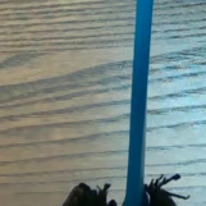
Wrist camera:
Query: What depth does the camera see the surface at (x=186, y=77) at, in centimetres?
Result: approx. 16.5 centimetres
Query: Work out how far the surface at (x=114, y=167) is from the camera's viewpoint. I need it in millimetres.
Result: approx. 205 millimetres
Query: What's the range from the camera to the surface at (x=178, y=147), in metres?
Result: approx. 0.188 metres
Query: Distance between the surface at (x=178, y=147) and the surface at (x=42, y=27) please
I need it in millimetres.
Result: approx. 80 millimetres
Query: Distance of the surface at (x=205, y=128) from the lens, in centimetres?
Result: approx. 17.8 centimetres
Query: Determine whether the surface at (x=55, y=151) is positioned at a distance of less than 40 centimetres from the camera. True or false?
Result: true
